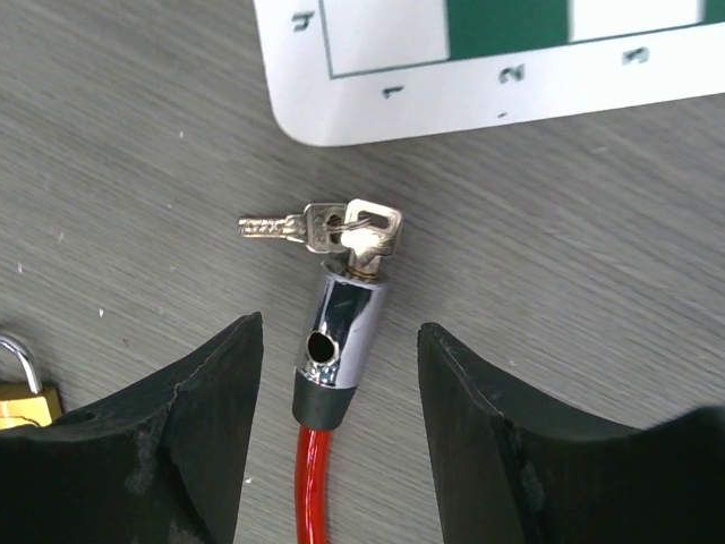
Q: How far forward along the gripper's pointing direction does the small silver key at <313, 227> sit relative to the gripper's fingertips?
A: 4.1 cm
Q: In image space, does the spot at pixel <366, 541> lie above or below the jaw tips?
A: below
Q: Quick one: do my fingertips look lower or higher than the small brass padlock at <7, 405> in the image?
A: higher
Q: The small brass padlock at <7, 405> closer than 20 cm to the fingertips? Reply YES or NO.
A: YES
